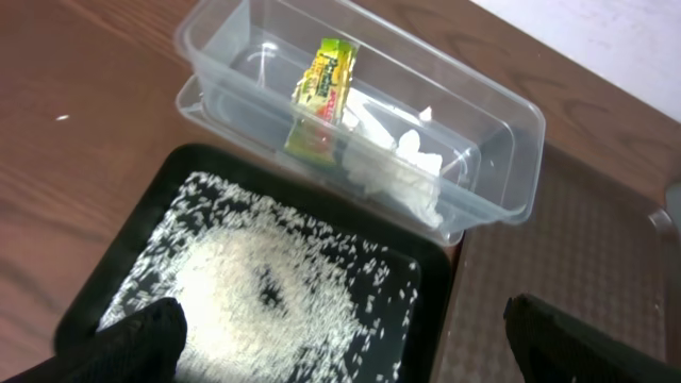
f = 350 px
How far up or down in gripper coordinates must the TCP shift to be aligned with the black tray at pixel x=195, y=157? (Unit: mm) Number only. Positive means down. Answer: 37
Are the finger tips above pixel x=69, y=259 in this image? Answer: no
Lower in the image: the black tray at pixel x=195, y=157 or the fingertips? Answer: the fingertips
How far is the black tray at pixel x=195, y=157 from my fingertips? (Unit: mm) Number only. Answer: 261
